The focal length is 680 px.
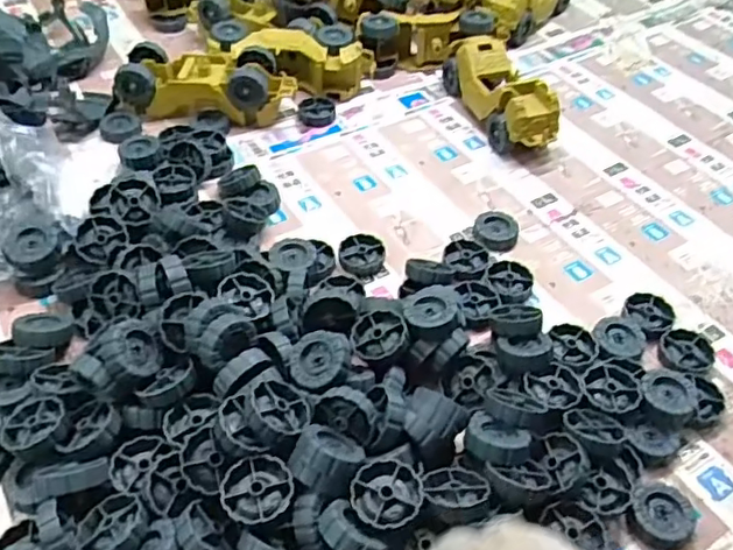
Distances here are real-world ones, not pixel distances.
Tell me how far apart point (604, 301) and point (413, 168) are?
22.3 centimetres

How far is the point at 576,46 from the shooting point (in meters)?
0.819

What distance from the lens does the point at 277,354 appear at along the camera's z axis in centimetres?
44.5

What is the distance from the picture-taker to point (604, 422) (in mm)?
439

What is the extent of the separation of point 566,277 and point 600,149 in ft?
0.629

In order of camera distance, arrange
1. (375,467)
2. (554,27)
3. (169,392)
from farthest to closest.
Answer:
(554,27)
(169,392)
(375,467)

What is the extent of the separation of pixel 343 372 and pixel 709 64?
0.631 m

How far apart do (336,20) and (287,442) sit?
1.722ft

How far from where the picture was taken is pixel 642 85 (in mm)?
761

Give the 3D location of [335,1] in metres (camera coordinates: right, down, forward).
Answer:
(-0.036, -0.311, 0.776)

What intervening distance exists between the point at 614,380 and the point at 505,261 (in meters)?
0.138

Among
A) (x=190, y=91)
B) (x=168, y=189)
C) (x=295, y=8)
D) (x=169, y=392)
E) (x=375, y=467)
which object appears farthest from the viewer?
(x=295, y=8)

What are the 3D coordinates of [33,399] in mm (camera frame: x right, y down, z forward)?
(-214, 80, 444)

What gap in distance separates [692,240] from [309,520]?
1.353ft

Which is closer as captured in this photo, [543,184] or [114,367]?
[114,367]

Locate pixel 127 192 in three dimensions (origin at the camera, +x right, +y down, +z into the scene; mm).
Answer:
(-192, -66, 554)

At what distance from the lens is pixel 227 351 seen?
0.432 metres

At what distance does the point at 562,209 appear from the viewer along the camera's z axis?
0.617 m

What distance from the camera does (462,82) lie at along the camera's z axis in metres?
0.712

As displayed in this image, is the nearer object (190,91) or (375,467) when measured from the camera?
(375,467)

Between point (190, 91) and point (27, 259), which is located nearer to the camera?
point (27, 259)

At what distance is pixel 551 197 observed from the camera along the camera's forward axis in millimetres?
629

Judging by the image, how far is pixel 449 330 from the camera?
46.8 centimetres
